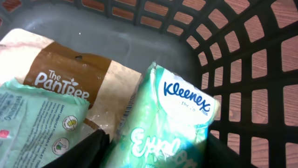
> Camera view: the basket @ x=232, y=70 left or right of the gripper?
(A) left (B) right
(B) right
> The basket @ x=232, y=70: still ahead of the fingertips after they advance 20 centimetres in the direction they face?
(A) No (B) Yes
(A) No
